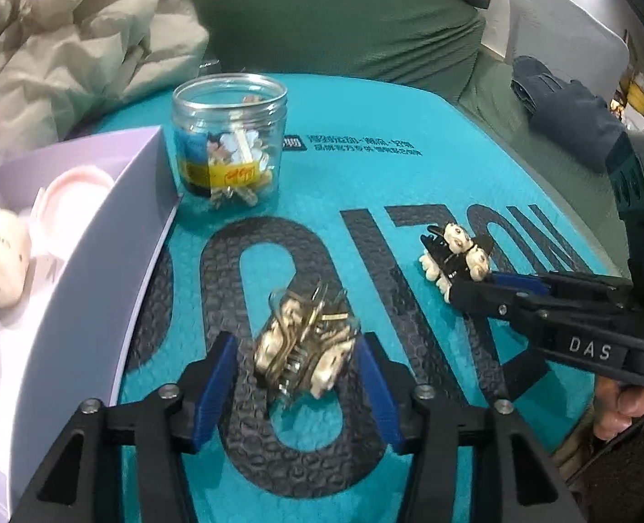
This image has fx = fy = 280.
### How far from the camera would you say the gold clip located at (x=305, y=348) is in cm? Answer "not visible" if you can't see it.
It's roughly 11.6 centimetres from the lens.

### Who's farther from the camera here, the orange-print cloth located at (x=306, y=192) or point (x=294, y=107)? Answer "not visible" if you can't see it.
not visible

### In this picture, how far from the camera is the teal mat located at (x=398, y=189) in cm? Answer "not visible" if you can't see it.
Roughly 25.1 centimetres.

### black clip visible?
yes

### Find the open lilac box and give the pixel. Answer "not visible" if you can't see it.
(x=79, y=262)

